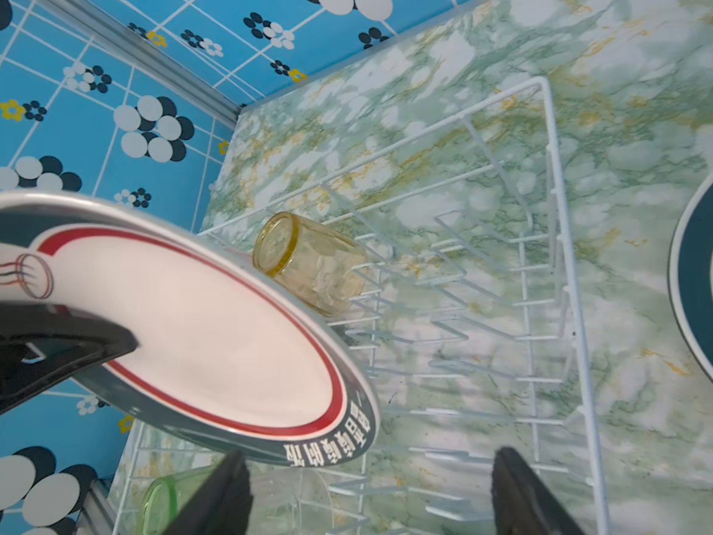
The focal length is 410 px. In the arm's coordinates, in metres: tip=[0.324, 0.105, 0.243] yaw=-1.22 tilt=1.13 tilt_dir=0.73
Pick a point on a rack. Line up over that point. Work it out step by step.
Rack: at (463, 332)
Spot straight below the gripper: (601, 481)
Offset right in the image ≈ -0.079 m
Offset up in the image ≈ 0.107 m
Image right, in the arm's axes = (cos(yaw), sin(yaw)) = (cos(-1.22), sin(-1.22)) = (0.344, -0.939)
Image up, in the arm's axes = (-sin(yaw), cos(yaw)) = (0.939, 0.344)
Move = offset right * image right + offset up * image up = -0.079 * (0.344, -0.939) + 0.107 * (0.939, 0.344) = (0.073, 0.111) m
Goal = tip + move = (0.324, 0.105) + (0.073, 0.111) = (0.397, 0.216) m
Length of the move = sqrt(0.073^2 + 0.111^2) = 0.133 m
Lined up already (within 0.02 m)? 0.133 >= 0.02, so no
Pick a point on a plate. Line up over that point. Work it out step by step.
Plate: at (240, 373)
Spot straight below the gripper: (601, 481)
Offset right in the image ≈ -0.109 m
Offset up in the image ≈ 0.043 m
Image right, in the arm's axes = (cos(yaw), sin(yaw)) = (cos(-1.22), sin(-1.22)) = (0.344, -0.939)
Image up, in the arm's axes = (-sin(yaw), cos(yaw)) = (0.939, 0.344)
Move = offset right * image right + offset up * image up = -0.109 * (0.344, -0.939) + 0.043 * (0.939, 0.344) = (0.003, 0.117) m
Goal = tip + move = (0.324, 0.105) + (0.003, 0.117) = (0.327, 0.222) m
Length of the move = sqrt(0.003^2 + 0.117^2) = 0.117 m
Lined up already (within 0.02 m)? 0.117 >= 0.02, so no
